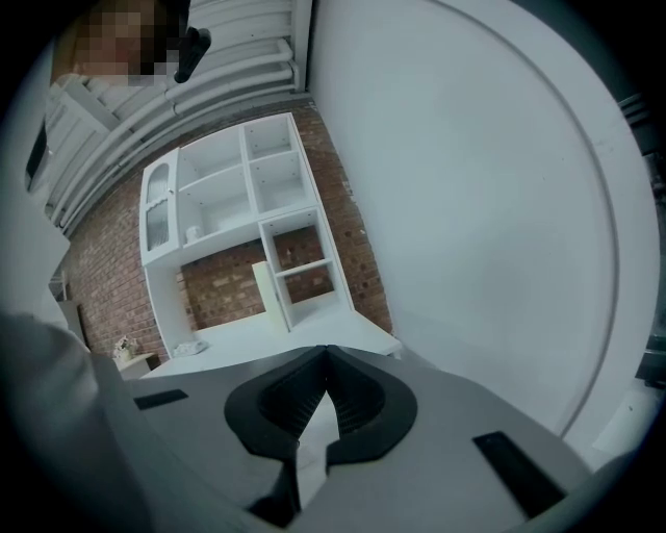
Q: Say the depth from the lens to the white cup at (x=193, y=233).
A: Close to 22.9 in.
